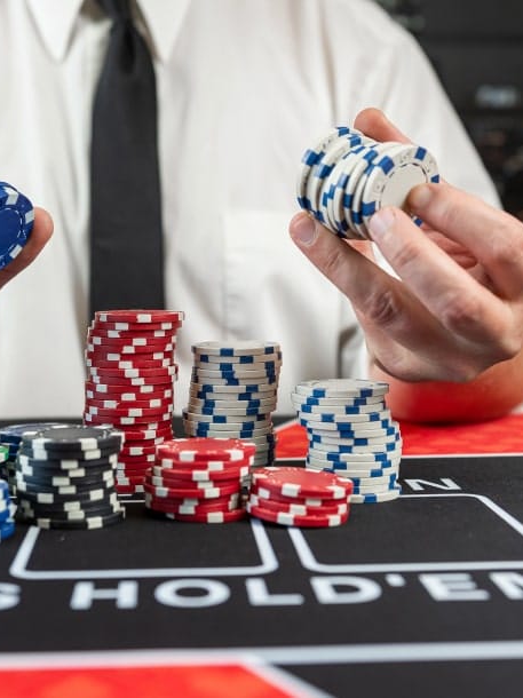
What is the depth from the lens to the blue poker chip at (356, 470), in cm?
47.3
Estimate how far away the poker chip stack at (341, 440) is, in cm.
49.4
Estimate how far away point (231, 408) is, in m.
0.532
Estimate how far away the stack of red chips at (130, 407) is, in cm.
51.8
